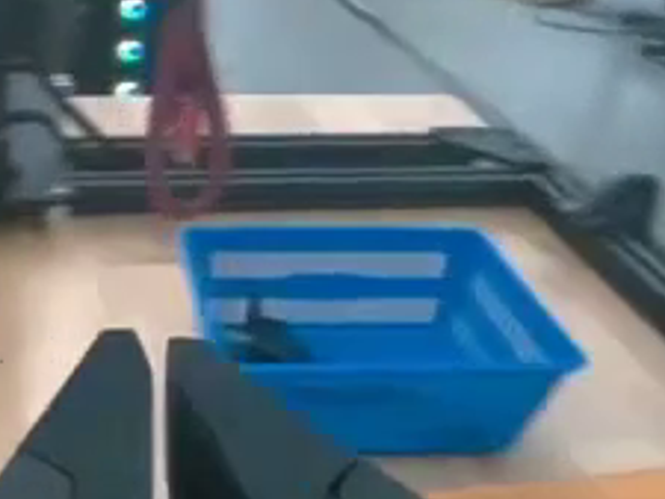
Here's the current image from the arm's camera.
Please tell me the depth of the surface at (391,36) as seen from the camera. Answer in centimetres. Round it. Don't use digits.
Three hundred sixty-three centimetres
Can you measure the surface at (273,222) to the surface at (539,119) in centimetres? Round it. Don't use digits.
Two hundred seventy-two centimetres
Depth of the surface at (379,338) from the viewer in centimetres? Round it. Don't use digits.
Fifty-one centimetres
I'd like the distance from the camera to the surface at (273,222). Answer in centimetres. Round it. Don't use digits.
Sixty centimetres
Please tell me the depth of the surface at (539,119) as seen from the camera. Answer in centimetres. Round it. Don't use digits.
Three hundred twenty-two centimetres
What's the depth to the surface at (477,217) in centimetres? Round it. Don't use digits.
Sixty-five centimetres
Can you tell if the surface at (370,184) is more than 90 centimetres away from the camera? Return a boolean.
False
